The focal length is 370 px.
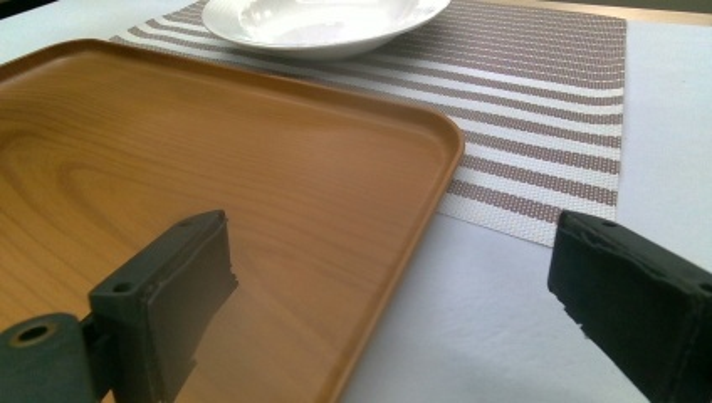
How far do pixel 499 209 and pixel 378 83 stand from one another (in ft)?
0.45

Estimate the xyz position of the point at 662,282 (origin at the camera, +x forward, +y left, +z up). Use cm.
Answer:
(6.6, -5.6, -1.5)

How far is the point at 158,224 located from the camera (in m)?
0.18

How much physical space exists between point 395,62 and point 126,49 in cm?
23.2

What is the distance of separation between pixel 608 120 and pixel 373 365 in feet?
0.66

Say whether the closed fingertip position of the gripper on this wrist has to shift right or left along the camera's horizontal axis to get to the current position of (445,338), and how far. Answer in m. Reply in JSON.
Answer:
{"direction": "right", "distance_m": 0.025}

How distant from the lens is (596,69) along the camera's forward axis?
0.26 meters

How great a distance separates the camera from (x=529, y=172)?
192 mm

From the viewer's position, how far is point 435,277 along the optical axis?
15.4cm

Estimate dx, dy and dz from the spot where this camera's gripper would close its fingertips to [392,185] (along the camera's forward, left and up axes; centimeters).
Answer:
(7.5, -1.0, 1.5)

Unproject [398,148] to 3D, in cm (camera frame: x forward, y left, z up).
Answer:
(20.7, -2.5, 3.0)

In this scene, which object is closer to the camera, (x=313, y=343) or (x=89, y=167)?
(x=313, y=343)

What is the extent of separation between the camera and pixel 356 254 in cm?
16.0

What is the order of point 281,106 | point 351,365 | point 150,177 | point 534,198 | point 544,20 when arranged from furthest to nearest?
point 544,20 → point 281,106 → point 150,177 → point 534,198 → point 351,365

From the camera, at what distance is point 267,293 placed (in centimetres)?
14.9

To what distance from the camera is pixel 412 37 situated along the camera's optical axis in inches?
12.42

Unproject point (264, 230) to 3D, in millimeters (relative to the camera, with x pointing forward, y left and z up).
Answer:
(172, 43, -14)

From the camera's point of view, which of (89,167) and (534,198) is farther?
(89,167)

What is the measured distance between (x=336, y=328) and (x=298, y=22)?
0.30m

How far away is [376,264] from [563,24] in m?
0.30

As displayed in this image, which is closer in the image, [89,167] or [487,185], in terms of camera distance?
[487,185]

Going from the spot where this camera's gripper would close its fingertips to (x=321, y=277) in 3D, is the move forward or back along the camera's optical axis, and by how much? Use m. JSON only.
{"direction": "forward", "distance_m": 0.041}

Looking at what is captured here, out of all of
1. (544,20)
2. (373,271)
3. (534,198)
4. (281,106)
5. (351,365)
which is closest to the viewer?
(351,365)

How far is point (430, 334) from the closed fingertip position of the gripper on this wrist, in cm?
5.4

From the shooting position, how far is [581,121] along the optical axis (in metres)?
0.22

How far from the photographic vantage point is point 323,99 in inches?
9.50

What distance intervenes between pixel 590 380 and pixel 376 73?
0.752ft
